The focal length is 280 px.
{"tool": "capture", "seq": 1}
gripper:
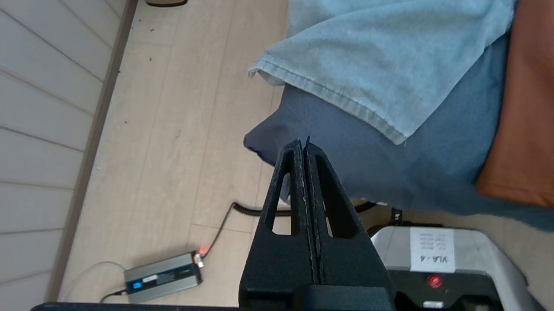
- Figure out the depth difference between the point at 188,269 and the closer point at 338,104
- 54.6 centimetres
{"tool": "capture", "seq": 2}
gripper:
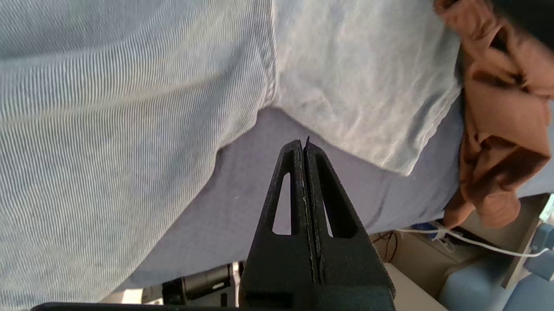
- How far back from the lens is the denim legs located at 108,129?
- 15.8 centimetres
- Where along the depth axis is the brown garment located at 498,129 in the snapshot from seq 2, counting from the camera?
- 30.9 centimetres
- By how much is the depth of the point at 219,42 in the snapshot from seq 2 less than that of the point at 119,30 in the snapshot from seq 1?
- 107.1 centimetres
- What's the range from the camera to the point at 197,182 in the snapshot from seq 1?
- 107.5 centimetres
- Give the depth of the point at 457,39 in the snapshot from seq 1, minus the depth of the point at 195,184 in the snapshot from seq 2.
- 16.8 centimetres
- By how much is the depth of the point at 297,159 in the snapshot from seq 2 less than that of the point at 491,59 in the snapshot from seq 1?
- 24.1 centimetres
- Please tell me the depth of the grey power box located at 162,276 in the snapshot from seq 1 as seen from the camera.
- 92.6 centimetres
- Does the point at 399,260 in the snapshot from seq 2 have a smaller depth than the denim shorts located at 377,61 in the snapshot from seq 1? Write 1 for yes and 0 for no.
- 0
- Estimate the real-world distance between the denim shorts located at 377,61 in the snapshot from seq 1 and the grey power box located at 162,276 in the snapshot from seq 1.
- 91.7 centimetres
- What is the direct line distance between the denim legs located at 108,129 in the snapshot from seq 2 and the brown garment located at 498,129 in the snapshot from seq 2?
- 37.0 centimetres
